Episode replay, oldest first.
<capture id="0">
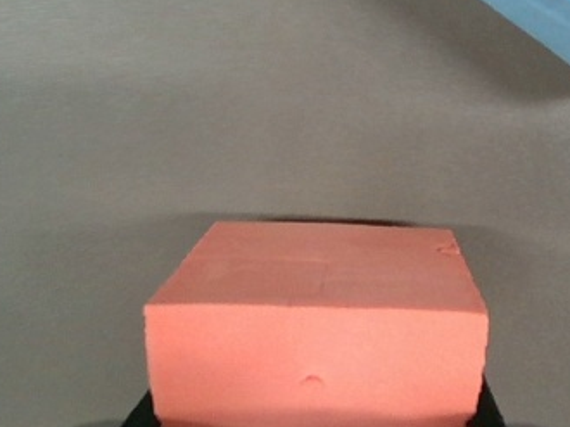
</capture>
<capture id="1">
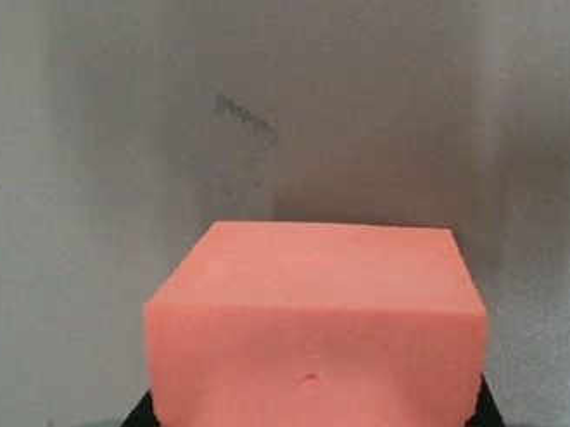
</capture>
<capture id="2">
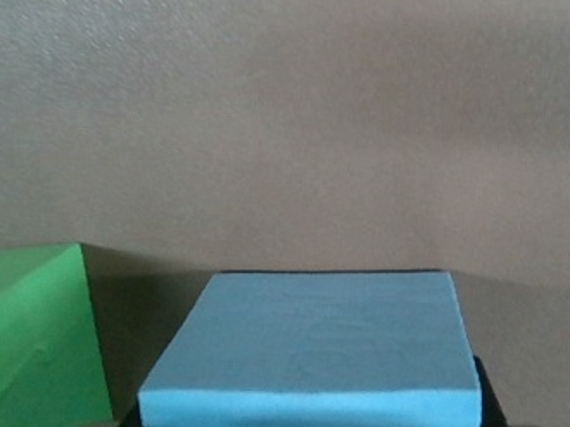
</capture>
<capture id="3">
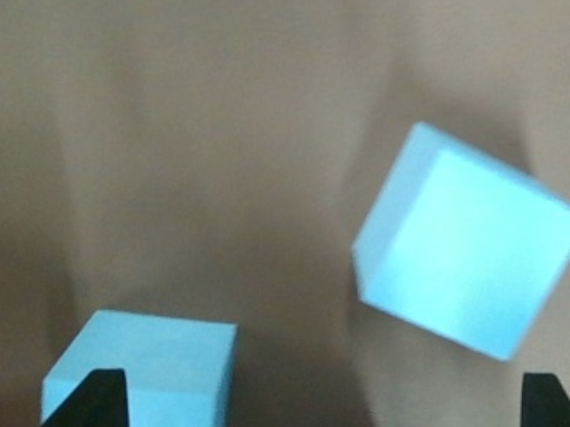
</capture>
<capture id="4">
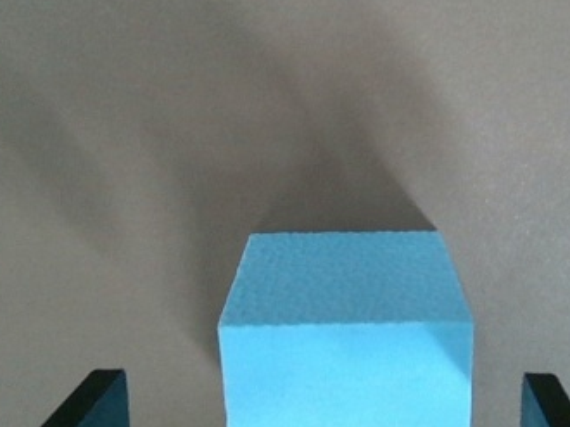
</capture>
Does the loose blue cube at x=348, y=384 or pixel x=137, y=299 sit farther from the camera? pixel x=137, y=299
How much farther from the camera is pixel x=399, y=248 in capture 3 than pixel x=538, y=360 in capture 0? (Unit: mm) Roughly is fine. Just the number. 32
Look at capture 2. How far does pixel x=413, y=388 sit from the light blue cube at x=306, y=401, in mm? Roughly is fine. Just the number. 19
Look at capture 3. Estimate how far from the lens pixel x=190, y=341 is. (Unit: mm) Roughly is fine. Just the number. 288
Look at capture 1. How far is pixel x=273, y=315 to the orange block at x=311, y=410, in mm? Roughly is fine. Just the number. 19
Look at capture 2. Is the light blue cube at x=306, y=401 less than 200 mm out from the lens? Yes.
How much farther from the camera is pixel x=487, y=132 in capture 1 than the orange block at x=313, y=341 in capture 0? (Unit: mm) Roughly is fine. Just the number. 44
